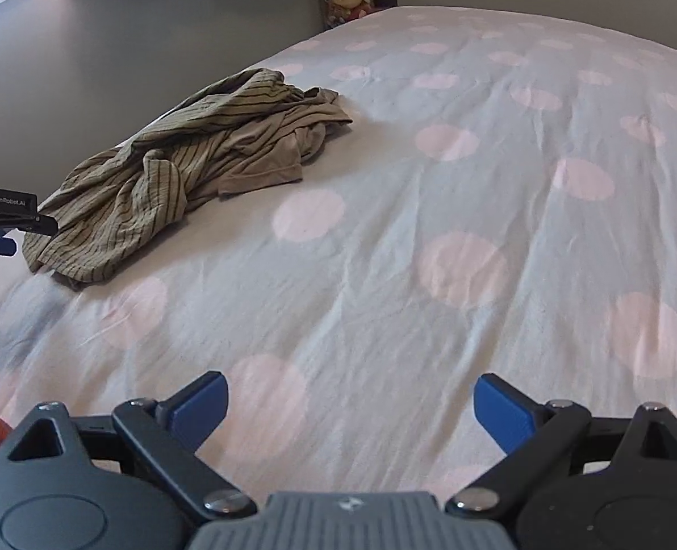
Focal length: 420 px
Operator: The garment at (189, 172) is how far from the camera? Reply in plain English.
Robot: The garment at (189, 172) lies at roughly 410 mm from the camera.
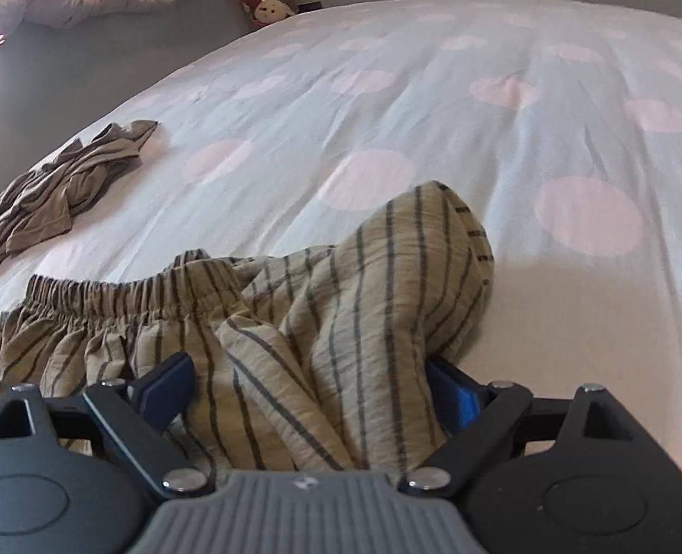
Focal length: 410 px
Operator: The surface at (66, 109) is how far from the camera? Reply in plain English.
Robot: The surface at (66, 109) lies at roughly 1207 mm from the camera.
